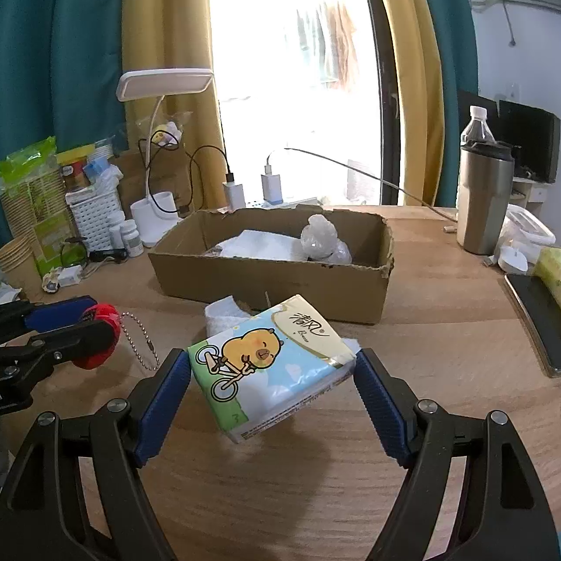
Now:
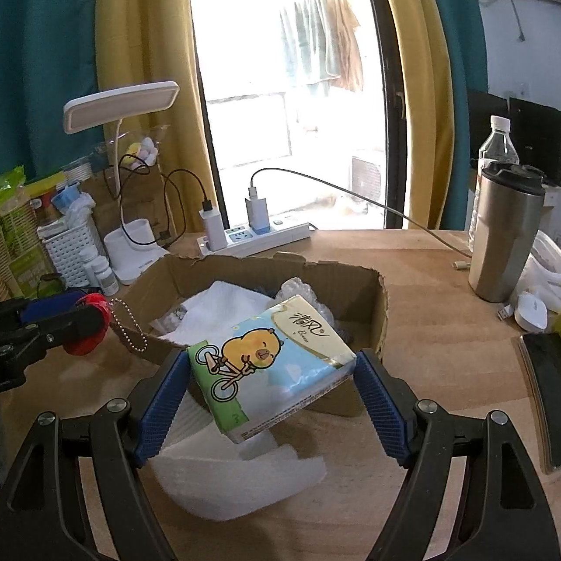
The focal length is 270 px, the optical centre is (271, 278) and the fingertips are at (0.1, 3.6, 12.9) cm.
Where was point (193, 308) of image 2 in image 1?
[228, 247]
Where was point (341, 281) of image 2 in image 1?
[351, 227]
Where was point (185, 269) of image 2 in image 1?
[214, 223]
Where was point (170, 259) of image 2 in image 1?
[202, 215]
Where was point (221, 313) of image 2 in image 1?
[255, 248]
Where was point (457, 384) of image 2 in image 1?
[454, 305]
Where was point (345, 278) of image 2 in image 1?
[354, 224]
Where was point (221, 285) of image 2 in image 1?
[250, 232]
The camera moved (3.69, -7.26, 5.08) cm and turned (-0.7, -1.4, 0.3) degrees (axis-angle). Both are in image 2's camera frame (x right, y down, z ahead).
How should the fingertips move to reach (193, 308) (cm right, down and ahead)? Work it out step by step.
In image 1: (228, 247)
Lens distortion: small
Corrected for the turn = (228, 247) rotated by (0.7, 1.4, -0.3) degrees = (235, 244)
Parallax in y = 244 - 308 = -64 px
Pixels from centre = 244 - 278 = -34 px
Depth = (focal length × move down - pixels from centre × move ahead) / parallax = (270 × (-7.26) - (-34) × 5.08) / (-64) = (-1960.2 - (-172.72)) / (-64) = -1787.48 / (-64) = 27.9 cm
Right of the camera ≈ -8.3 cm
Down from the camera ≈ 3.2 cm
From the fingertips = (right, down, depth) - fingertips = (-8.3, 3.2, 27.9) - (0.1, 3.6, 12.9) = (-8.4, -0.4, 15.0) cm
Between the fingers? no
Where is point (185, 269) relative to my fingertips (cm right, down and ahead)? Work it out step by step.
In image 1: (214, 223)
Lens distortion: small
Corrected for the turn = (214, 223) rotated by (0.7, 1.4, -0.3) degrees = (220, 220)
Parallax in y = 220 - 269 = -49 px
Pixels from centre = 220 - 278 = -58 px
Depth = (focal length × move down - pixels from centre × move ahead) / parallax = (270 × (-7.26) - (-58) × 5.08) / (-49) = (-1960.2 - (-294.64)) / (-49) = -1665.56 / (-49) = 34.0 cm
Right of the camera ≈ -11.2 cm
Down from the camera ≈ -1.3 cm
From the fingertips = (right, down, depth) - fingertips = (-11.2, -1.3, 34.0) - (0.1, 3.6, 12.9) = (-11.3, -4.9, 21.1) cm
Between the fingers? no
